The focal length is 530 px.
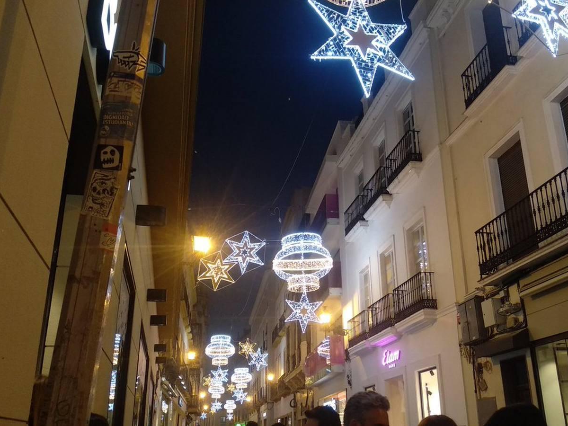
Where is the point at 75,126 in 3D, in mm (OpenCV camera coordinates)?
(-1731, -722, 4504)

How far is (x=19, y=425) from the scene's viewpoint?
2561 millimetres

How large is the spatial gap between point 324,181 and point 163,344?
1422 centimetres

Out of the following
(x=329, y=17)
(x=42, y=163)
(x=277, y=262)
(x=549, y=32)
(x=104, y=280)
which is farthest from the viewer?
(x=277, y=262)

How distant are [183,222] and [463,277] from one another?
655 cm

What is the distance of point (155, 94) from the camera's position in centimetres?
743

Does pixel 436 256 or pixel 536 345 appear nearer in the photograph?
pixel 536 345

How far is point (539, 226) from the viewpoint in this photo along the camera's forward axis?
9.40 meters

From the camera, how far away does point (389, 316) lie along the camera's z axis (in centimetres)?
1578

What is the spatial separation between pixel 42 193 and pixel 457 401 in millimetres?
11337

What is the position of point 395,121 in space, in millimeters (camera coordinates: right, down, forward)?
(3654, -2983, 17087)

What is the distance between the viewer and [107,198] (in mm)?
2132

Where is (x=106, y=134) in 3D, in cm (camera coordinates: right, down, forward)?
(-73, -32, 222)

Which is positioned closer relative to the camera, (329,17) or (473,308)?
(329,17)

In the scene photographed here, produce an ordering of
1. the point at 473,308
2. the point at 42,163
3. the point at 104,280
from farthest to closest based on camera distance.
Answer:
the point at 473,308
the point at 42,163
the point at 104,280

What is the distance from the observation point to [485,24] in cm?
1242

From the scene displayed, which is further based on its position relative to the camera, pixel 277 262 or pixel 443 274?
pixel 277 262

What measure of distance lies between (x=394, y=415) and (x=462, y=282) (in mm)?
5942

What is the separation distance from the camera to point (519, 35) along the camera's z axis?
10.7m

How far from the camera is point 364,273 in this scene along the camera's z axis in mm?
19429

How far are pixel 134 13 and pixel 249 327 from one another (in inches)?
2853

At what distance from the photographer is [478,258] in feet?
37.9

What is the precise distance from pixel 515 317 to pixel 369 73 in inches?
219
